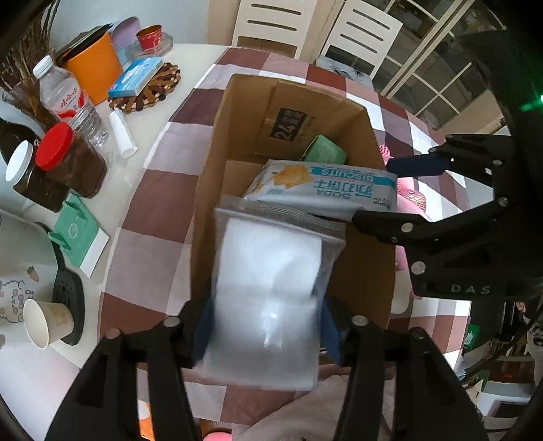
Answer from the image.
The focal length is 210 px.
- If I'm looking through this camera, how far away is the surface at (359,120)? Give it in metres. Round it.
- 0.18 m
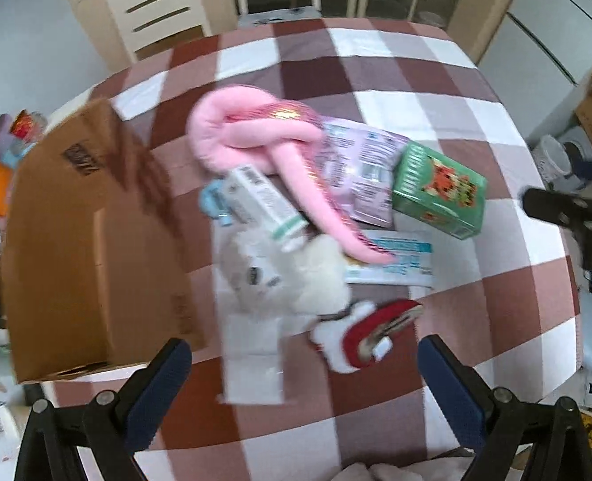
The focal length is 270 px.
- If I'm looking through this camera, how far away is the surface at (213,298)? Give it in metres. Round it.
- 0.28 m
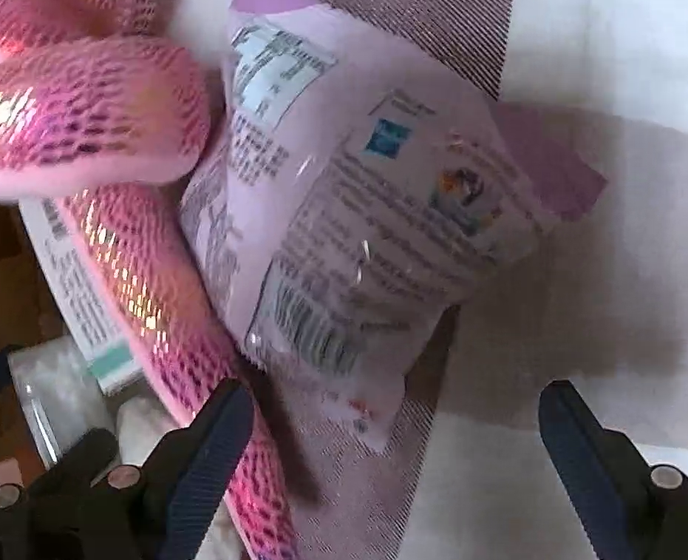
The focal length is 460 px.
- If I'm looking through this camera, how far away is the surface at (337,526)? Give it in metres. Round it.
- 0.16 m
